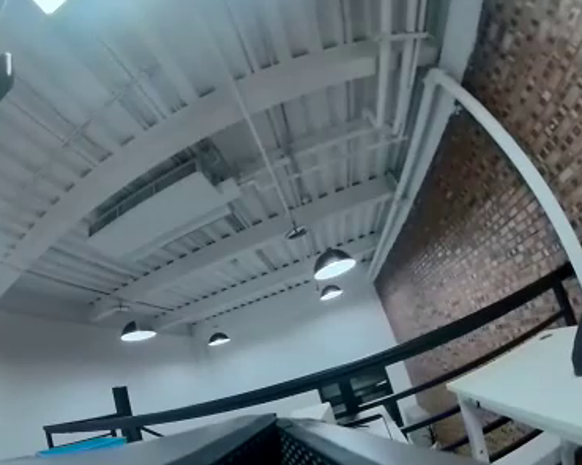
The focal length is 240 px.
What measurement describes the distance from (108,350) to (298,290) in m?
4.483

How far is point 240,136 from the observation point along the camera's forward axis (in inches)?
87.31

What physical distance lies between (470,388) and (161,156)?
2255 mm

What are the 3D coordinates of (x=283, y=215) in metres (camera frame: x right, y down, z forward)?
(-0.112, -0.254, 3.493)

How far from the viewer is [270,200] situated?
10.480 feet

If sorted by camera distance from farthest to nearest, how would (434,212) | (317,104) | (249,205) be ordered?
(249,205) → (434,212) → (317,104)

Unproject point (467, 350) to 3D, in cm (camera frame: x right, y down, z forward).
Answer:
(232.7, 137.5, 242.3)

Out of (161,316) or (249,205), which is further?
(161,316)

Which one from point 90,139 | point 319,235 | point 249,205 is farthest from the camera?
point 319,235

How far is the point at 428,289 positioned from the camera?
322.5 cm

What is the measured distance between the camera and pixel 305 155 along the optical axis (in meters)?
2.411

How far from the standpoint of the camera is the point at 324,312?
5394 millimetres

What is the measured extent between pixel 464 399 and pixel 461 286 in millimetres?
2106

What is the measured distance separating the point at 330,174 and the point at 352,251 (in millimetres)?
2268

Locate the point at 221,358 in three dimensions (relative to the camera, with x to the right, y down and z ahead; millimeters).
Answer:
(-1740, 3083, 5158)

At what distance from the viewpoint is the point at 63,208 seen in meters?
1.738

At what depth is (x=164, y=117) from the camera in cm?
179.8

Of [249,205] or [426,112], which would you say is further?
[249,205]

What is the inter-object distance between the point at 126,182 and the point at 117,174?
129 millimetres

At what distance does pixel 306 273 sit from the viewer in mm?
4954

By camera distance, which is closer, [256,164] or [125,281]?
[256,164]

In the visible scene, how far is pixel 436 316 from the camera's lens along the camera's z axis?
10.273 ft

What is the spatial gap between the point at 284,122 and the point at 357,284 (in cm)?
438.8
